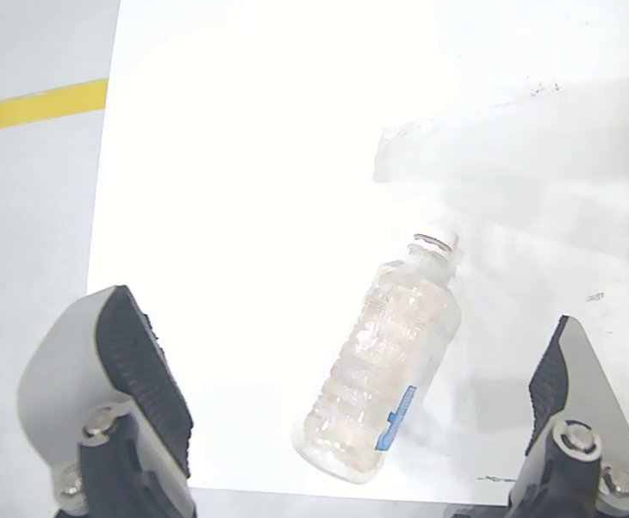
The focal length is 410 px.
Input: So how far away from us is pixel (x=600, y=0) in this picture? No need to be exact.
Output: 13 in
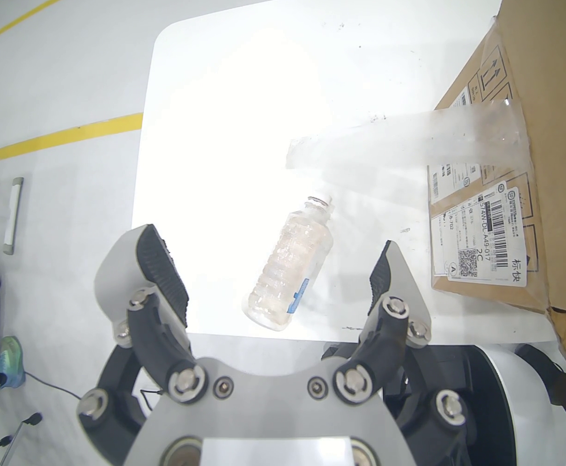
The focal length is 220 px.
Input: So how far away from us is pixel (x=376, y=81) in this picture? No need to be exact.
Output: 13 in
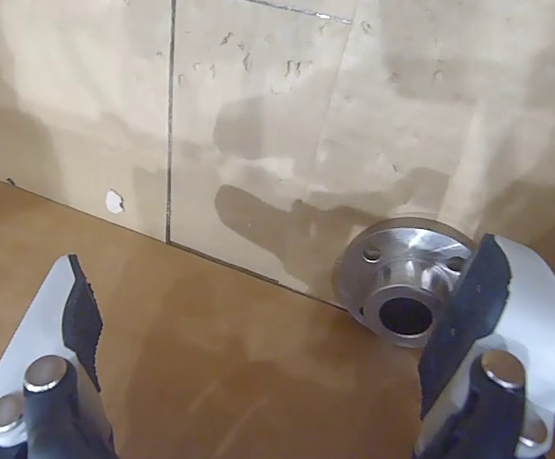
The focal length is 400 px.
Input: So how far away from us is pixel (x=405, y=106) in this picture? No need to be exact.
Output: 5 in
